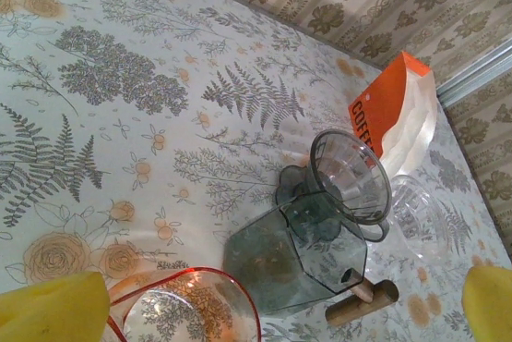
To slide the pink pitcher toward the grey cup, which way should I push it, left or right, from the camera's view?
right
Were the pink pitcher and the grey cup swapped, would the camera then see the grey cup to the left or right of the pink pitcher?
left
